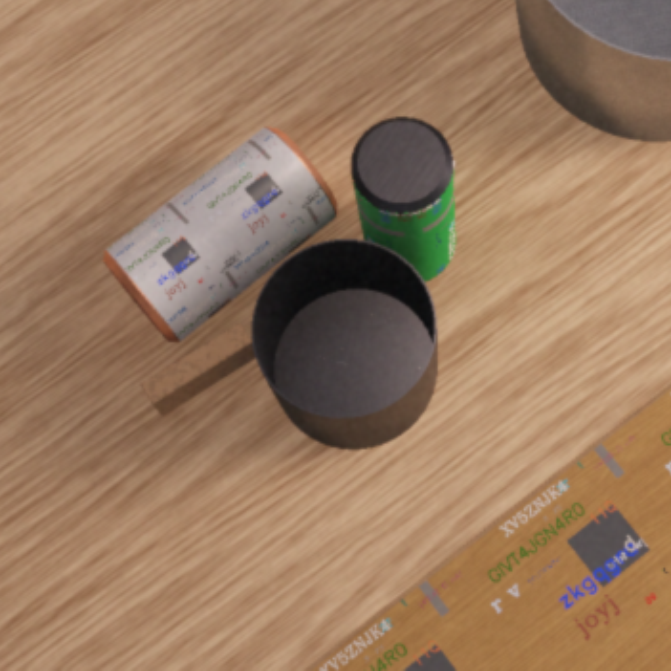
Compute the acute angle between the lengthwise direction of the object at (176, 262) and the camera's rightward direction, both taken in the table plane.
39°

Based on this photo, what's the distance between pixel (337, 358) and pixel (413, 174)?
15 cm

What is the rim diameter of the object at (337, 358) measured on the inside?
9 cm

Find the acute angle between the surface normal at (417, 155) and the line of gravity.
0°

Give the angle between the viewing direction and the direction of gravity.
16°

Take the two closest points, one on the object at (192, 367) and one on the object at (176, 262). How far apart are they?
1 cm

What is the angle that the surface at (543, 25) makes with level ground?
89°

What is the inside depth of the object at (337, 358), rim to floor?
9 cm

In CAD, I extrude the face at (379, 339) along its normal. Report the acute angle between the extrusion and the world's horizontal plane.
90°

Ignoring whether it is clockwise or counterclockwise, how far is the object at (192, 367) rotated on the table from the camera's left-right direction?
32°

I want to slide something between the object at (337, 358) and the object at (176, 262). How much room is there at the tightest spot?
2 cm

